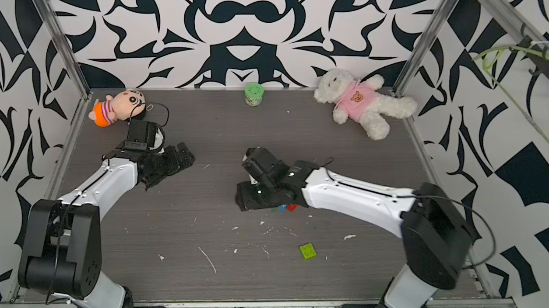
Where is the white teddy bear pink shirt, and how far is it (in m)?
(359, 101), 1.085 m
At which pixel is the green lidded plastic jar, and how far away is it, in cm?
(254, 91), 115.5 cm
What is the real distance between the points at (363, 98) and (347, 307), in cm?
61.9
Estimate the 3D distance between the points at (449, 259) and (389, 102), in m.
0.69
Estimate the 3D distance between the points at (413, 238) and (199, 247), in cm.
55.8
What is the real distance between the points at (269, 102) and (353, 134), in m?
0.30
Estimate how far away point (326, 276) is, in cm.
82.8
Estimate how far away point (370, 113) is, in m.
1.07
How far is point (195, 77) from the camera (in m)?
1.23
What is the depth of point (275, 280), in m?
0.82
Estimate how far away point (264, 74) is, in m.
1.22
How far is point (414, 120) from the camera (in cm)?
119.2
